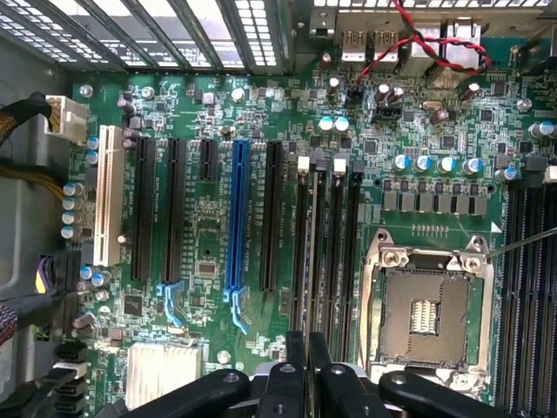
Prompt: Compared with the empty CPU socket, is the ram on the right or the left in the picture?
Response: left

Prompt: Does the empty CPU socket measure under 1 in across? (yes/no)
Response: no

